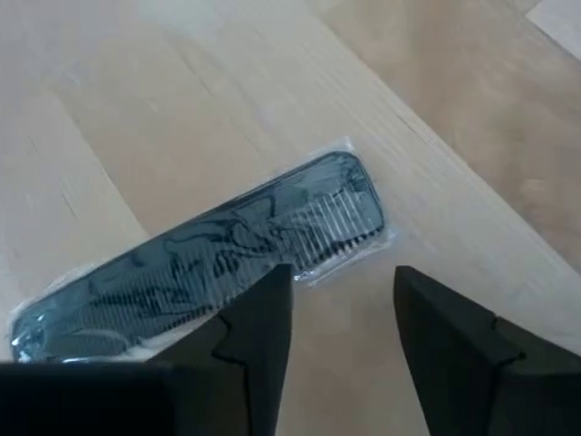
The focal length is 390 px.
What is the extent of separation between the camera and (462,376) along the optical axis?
6.8 cm

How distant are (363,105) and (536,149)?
5.4 centimetres

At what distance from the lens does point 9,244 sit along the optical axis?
146 mm

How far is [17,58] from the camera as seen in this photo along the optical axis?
166mm

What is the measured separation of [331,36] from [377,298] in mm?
90

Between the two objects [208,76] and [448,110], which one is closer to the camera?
[448,110]

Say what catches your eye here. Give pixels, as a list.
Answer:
- clear packet [203,262]

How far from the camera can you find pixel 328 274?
0.118 m

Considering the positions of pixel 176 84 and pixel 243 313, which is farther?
pixel 176 84

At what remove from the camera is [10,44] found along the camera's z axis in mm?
169

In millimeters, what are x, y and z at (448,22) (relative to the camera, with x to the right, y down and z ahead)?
(53, -65, 128)

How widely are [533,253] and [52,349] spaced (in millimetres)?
152

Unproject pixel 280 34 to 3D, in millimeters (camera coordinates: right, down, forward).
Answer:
(-3, -66, 141)

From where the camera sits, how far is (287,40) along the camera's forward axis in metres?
0.140

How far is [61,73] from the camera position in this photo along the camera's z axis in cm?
15.9

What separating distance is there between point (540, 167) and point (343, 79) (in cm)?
6.7

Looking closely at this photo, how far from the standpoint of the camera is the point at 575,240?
4.13 inches

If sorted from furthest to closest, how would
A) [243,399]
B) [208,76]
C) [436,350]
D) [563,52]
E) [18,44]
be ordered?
[18,44] → [208,76] → [563,52] → [436,350] → [243,399]
